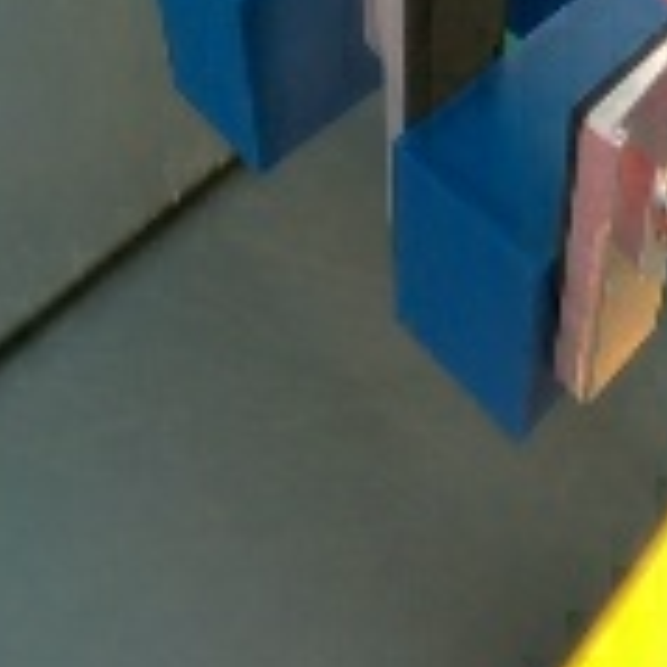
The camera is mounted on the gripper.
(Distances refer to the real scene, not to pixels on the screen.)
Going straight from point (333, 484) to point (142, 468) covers 62 mm.
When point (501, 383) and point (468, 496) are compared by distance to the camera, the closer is point (501, 383).
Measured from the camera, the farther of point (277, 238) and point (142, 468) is point (277, 238).
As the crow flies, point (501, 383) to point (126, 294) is 207 mm.
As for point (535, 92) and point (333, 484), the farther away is point (333, 484).
